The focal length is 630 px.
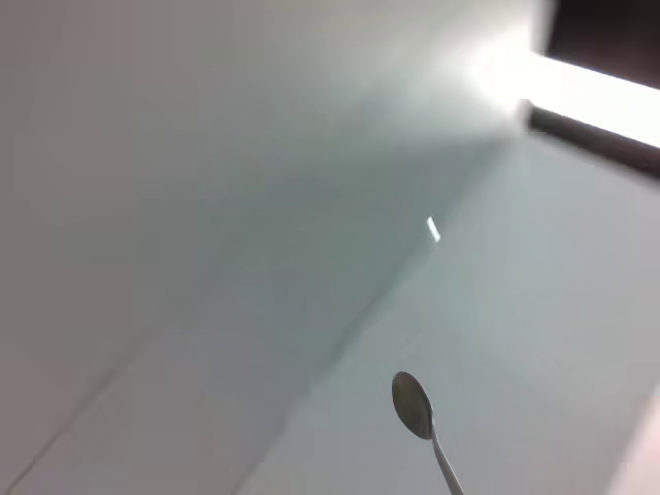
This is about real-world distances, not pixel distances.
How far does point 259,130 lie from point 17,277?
208 millimetres

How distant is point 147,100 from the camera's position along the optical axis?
0.384 metres

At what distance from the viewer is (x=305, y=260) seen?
669 millimetres

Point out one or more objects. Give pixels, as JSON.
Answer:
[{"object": "pink spoon", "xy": [415, 407]}]

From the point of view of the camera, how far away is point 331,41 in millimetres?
516

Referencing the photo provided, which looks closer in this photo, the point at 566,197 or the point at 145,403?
the point at 145,403

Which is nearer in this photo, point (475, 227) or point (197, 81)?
point (197, 81)

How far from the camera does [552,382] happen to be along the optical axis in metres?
0.922

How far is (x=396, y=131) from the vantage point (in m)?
0.672

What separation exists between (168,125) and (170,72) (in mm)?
35

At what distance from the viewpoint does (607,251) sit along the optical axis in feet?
3.516

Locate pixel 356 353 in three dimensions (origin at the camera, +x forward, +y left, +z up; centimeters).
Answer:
(97.2, -5.1, -16.0)

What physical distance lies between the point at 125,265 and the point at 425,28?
15.32 inches

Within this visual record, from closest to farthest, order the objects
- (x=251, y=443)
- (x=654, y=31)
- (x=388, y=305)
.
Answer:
1. (x=251, y=443)
2. (x=388, y=305)
3. (x=654, y=31)

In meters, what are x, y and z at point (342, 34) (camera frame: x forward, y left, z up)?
(0.522, -0.016, 0.178)

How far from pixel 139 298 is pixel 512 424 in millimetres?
616

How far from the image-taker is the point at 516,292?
103.0cm

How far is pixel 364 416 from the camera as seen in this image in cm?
90.2
